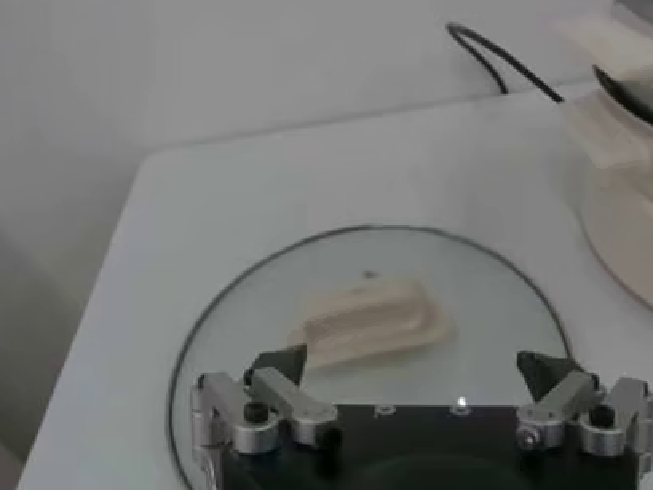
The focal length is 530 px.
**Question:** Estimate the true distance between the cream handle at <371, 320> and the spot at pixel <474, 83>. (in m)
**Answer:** 0.418

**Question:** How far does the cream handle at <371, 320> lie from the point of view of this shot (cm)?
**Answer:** 34.4

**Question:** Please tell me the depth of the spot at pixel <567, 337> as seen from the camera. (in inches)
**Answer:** 14.1

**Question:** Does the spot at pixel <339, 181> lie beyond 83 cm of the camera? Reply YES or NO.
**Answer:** NO

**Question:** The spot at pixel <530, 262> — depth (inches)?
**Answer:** 16.7

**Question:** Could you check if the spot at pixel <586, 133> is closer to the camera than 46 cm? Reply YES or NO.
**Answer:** YES

